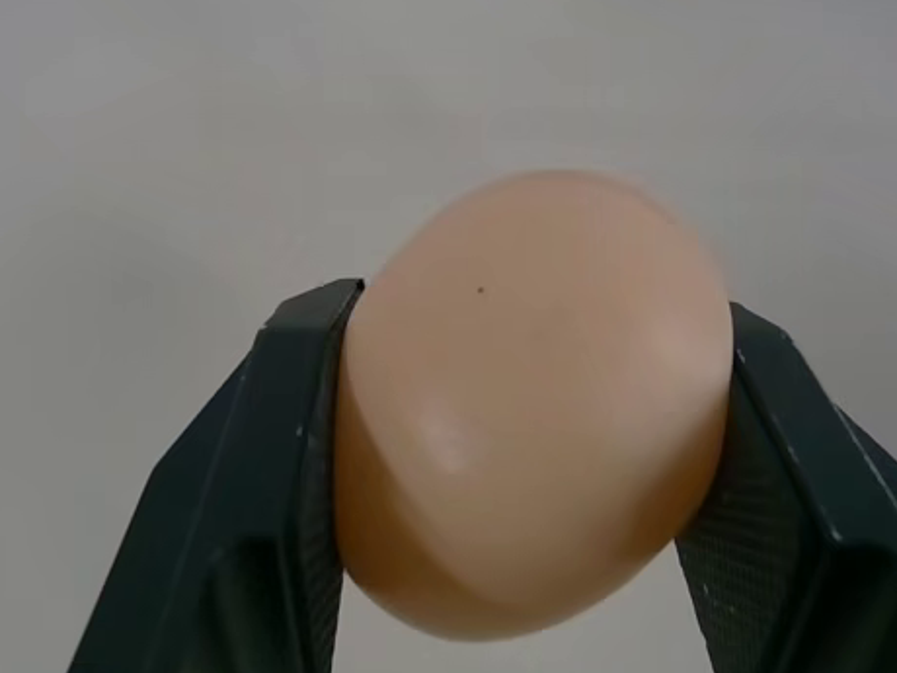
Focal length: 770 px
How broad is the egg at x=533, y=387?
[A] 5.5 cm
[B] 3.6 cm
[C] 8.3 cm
B
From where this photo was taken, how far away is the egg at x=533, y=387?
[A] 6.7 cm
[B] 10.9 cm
A
